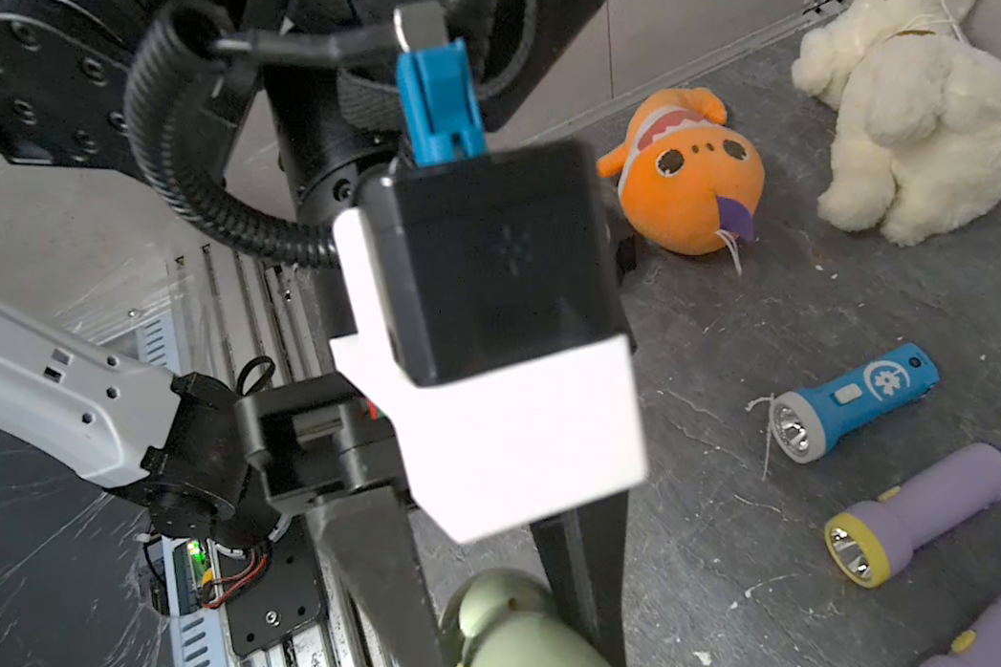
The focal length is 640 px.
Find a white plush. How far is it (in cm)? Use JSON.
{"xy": [939, 146], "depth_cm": 49.4}
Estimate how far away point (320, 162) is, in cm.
16.8
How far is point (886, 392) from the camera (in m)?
0.45
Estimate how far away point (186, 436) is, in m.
0.41
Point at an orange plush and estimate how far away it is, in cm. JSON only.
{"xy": [685, 166], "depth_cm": 50.5}
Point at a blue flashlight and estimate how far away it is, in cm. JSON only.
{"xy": [818, 413], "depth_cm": 44.2}
